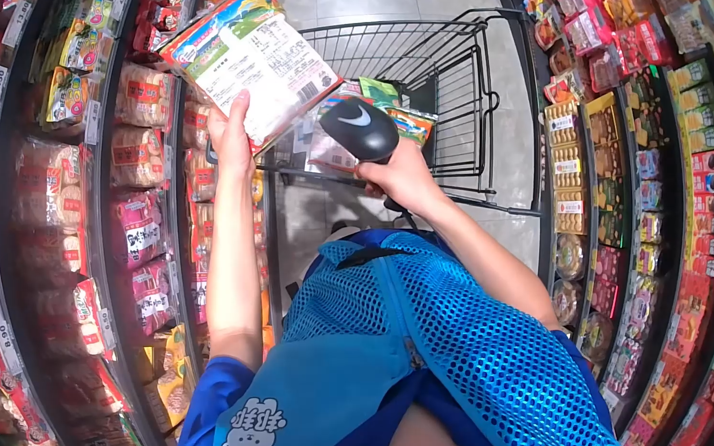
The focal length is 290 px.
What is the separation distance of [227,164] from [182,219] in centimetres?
49.0

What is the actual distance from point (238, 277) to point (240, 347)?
0.10 meters

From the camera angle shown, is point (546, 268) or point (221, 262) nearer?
point (221, 262)

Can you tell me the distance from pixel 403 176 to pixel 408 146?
41 millimetres

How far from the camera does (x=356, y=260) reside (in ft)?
1.44

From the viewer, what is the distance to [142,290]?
53.5 centimetres

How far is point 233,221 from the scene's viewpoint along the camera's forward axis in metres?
0.37

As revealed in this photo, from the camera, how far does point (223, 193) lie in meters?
0.36

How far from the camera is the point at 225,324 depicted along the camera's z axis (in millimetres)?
347

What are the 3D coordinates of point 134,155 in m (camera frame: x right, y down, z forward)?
(-0.541, -0.160, 0.552)

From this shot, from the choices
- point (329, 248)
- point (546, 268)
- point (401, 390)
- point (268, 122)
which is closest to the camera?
point (401, 390)

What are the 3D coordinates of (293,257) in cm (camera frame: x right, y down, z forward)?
(-31.7, 17.7, 145.0)

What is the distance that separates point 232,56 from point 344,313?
0.35 m

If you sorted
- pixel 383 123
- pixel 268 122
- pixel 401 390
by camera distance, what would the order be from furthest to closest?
pixel 268 122, pixel 383 123, pixel 401 390

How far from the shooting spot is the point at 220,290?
0.35 meters

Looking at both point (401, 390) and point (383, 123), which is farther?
point (383, 123)

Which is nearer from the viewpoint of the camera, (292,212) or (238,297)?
(238,297)

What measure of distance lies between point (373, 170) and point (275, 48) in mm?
215

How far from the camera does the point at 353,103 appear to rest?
35.1 cm

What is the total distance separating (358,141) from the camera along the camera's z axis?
1.114 feet

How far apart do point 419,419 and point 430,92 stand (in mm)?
817

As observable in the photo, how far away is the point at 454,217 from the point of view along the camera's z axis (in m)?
0.33

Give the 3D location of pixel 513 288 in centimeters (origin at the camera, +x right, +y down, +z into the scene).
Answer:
(19.4, 8.2, 31.9)
